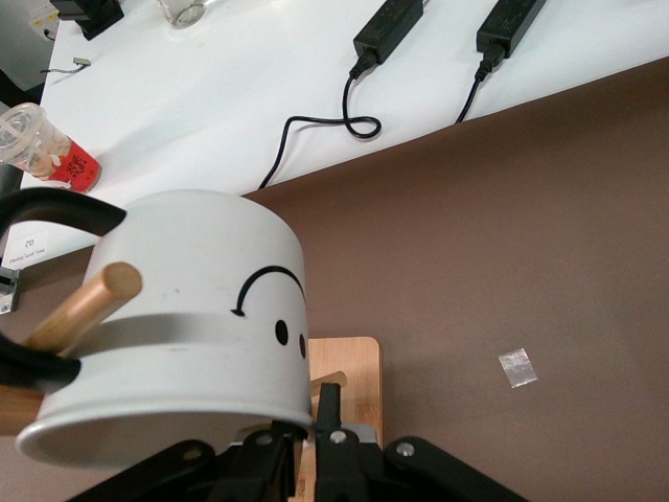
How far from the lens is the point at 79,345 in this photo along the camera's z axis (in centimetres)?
11.5

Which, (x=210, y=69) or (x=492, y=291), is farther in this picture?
(x=210, y=69)

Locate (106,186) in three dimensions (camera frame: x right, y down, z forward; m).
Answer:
(-0.360, -0.107, 0.624)

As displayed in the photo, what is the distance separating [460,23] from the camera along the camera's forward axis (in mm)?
550

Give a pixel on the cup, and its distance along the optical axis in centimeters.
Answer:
(179, 314), 12.2 centimeters

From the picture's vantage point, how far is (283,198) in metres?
0.515

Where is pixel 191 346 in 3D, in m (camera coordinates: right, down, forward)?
(-0.042, 0.026, 0.117)

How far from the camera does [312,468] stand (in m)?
0.369

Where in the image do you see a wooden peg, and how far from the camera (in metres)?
[86,307], 0.103 metres

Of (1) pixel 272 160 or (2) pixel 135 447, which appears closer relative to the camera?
(2) pixel 135 447

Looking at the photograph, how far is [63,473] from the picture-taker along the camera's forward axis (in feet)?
1.496

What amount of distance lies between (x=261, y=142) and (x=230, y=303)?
0.475 metres

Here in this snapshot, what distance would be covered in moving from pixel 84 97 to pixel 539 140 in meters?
0.771

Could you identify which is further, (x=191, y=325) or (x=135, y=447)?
(x=135, y=447)

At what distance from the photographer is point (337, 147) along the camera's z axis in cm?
52.5

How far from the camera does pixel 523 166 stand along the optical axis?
0.438 meters

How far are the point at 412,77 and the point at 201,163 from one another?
31.7cm

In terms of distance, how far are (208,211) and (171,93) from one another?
623mm

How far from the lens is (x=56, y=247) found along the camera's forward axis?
0.598 metres
